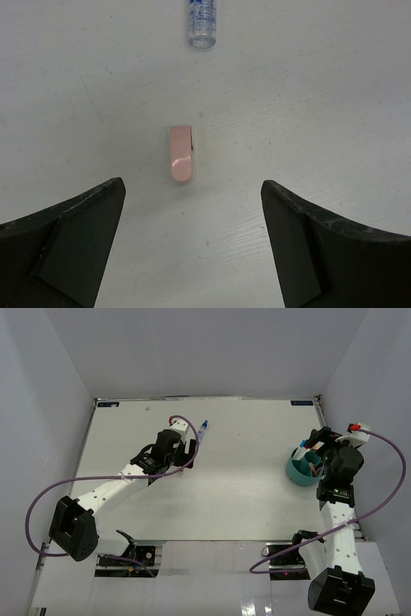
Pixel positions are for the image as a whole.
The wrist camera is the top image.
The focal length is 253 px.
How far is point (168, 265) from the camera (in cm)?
29.2
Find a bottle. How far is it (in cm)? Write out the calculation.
Pixel: (202, 21)
Opposite edges: (188, 24), (216, 24)
Span in the image = 216 - 188 = 28 px
True span ≈ 3.2 cm
Distance from the camera = focal length · true span / span in the image = 253 · 3.2 / 28 = 28.9 cm
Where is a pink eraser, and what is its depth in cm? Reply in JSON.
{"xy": [181, 162], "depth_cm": 26.0}
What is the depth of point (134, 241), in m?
0.294
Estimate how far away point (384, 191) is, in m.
0.296
